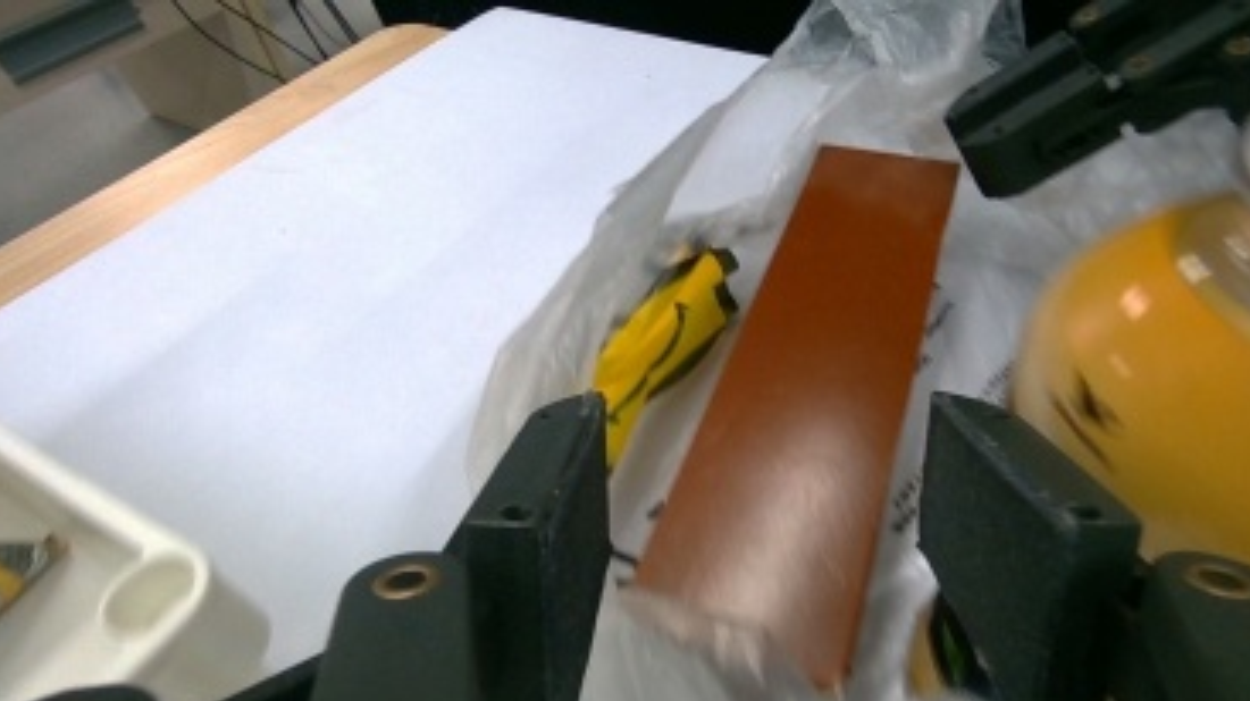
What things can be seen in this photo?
There is a long brown box-like object, a clear plastic bag, a yellow and black wrapper-like item, a shiny yellow-orange rounded object, part of an off-white tray, black gripper parts and a white-topped table with a wooden edge.
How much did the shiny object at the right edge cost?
The photo doesn't show what it cost, so I can't tell.
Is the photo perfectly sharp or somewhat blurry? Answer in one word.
Blurry
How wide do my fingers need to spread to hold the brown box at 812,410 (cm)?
4.6 cm
